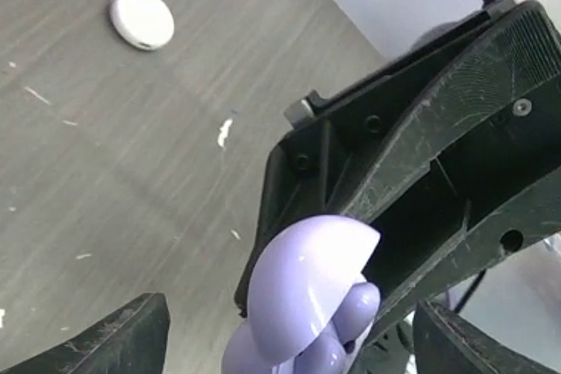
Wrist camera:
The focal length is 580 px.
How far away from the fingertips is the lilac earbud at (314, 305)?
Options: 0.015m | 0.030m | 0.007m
0.030m
